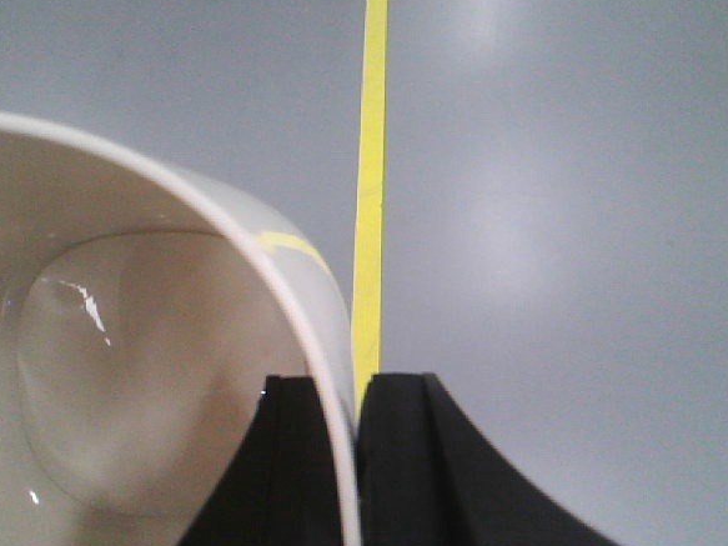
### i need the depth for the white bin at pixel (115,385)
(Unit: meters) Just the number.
0.197

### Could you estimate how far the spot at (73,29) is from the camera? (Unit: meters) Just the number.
1.602

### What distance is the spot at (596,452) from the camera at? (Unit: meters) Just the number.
1.024

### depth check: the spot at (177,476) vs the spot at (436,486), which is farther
spot at (177,476)

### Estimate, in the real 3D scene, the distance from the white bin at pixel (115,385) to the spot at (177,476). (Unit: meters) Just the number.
0.035

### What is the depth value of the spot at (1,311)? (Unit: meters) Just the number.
0.178

